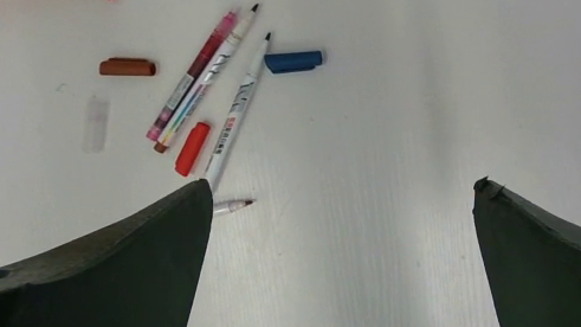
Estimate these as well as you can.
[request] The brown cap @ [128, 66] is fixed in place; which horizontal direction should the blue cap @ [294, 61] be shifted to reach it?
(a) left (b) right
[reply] (a) left
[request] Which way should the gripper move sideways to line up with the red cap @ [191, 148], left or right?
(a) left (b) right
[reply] (a) left
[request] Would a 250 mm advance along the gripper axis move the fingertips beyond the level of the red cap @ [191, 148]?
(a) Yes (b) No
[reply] (a) Yes
